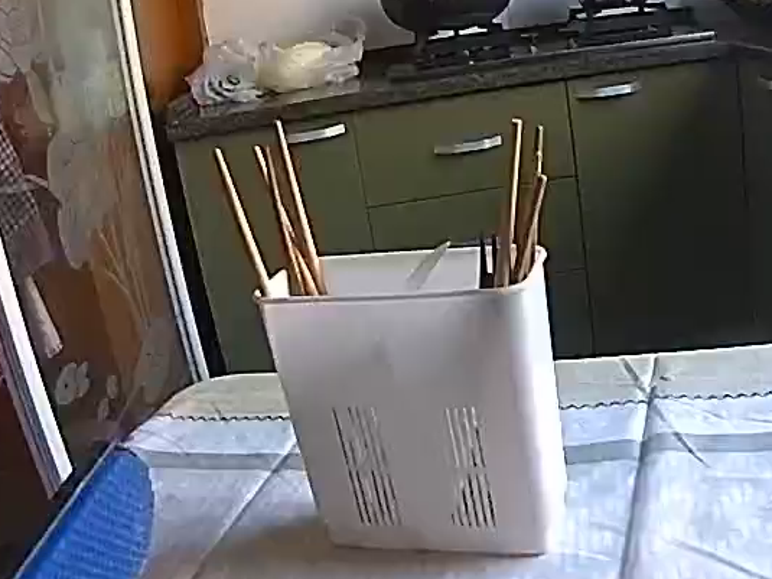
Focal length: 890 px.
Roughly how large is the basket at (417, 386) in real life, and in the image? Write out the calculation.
Actual span ~ 16.4 cm
Edges: (400, 252), (426, 549)
Span in the image = sqrt((426 - 400)**2 + (549 - 252)**2) = 298 px
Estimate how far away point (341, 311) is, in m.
0.424
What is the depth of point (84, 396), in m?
1.221
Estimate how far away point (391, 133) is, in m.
1.902
